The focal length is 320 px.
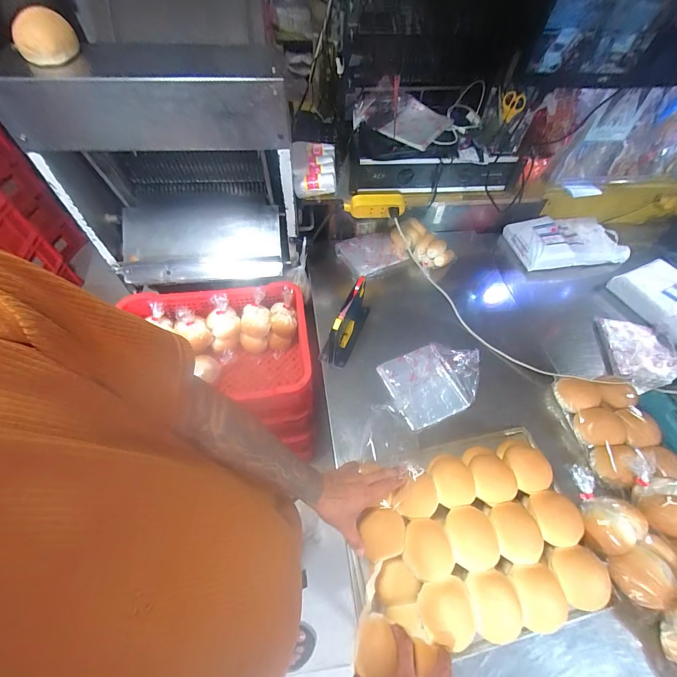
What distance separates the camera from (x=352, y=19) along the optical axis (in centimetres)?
68.4

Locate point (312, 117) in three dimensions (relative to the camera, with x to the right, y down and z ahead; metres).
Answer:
(-0.084, -0.715, 1.053)

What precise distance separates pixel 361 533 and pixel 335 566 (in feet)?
2.75

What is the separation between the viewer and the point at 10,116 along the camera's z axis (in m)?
0.65

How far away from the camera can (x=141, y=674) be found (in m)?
0.20

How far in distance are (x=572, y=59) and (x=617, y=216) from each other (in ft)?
2.61

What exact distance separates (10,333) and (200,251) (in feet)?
2.78

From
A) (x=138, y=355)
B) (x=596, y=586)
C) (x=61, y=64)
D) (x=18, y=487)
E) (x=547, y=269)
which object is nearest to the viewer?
(x=18, y=487)

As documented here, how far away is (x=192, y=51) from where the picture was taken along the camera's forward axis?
2.538 ft

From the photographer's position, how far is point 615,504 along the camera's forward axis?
2.000 ft

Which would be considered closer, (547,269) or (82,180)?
(82,180)

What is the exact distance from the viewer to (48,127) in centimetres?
66.7

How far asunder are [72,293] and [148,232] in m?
0.83

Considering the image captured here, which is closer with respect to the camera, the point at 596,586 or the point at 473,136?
the point at 596,586

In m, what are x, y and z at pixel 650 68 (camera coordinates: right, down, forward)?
(0.621, -0.538, 0.647)

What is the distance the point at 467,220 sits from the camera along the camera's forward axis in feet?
3.70

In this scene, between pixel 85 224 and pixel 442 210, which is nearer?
pixel 85 224

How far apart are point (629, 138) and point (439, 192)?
1.824ft

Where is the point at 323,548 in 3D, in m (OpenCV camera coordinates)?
(-0.060, 0.814, 1.258)

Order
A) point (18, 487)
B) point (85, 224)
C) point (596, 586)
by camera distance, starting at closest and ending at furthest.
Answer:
point (18, 487)
point (596, 586)
point (85, 224)

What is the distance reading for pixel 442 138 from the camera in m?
0.82

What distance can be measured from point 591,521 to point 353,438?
47.0 cm

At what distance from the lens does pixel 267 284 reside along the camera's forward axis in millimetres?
979
